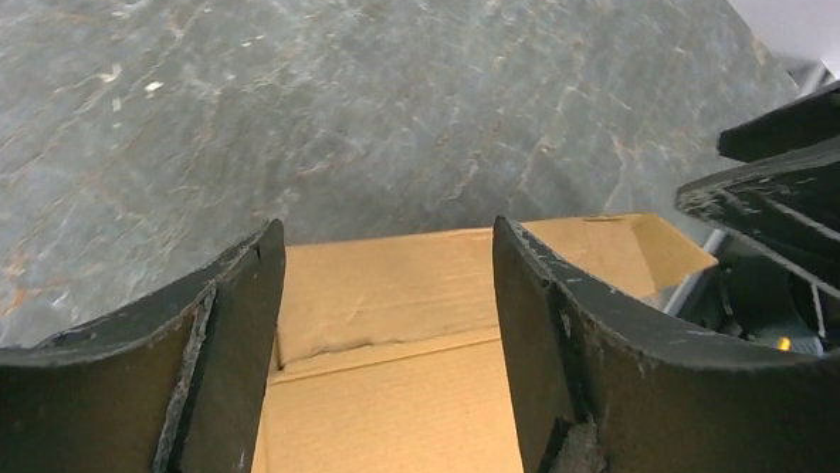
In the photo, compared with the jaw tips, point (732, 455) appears lower.
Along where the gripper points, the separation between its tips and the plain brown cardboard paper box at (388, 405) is 2 centimetres.
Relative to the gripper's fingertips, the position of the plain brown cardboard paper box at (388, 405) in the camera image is lower.
